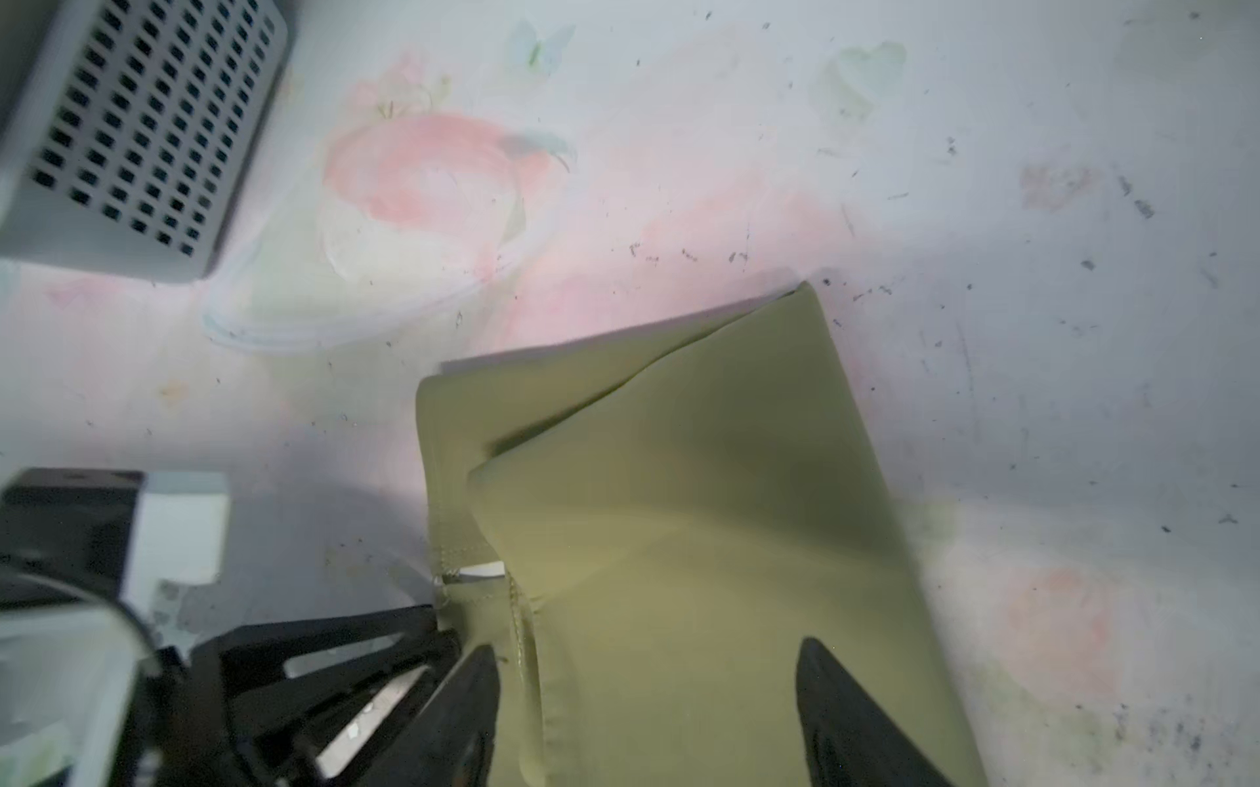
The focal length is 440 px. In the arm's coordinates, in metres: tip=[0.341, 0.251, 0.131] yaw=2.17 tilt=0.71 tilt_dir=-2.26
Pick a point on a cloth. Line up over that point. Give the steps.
Cloth: pixel (658, 468)
Spot straight below the gripper: (693, 585)
Gap right in the image ~ -0.013 m
Gap up in the image ~ 0.048 m
Image right, in the arm's axes = (cos(yaw), sin(yaw)) = (cos(2.17), sin(2.17)) = (-0.564, 0.826)
Image up, in the arm's axes = (-sin(yaw), cos(yaw)) = (-0.826, -0.564)
Move = gap right * image right + gap up * image up = -0.013 * (-0.564, 0.826) + 0.048 * (-0.826, -0.564) = (-0.032, -0.038) m
Goal = tip + move = (0.341, 0.251) + (-0.032, -0.038) = (0.309, 0.213) m
Length of the move = sqrt((-0.032)**2 + (-0.038)**2) = 0.050 m
Lined up before the move (within 0.02 m)? 0.050 >= 0.02, so no
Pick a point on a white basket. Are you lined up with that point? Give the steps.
White basket: pixel (138, 116)
Spot straight below the gripper: (693, 585)
Gap right in the image ~ -0.293 m
Gap up in the image ~ 0.231 m
Image right, in the arm's axes = (cos(yaw), sin(yaw)) = (cos(2.17), sin(2.17)) = (-0.564, 0.826)
Image up, in the arm's axes = (-sin(yaw), cos(yaw)) = (-0.826, -0.564)
Move = gap right * image right + gap up * image up = -0.293 * (-0.564, 0.826) + 0.231 * (-0.826, -0.564) = (-0.026, -0.372) m
Goal = tip + move = (0.341, 0.251) + (-0.026, -0.372) = (0.315, -0.121) m
Length of the move = sqrt((-0.026)**2 + (-0.372)**2) = 0.373 m
Lined up (within 0.02 m)? 0.373 >= 0.02, so no
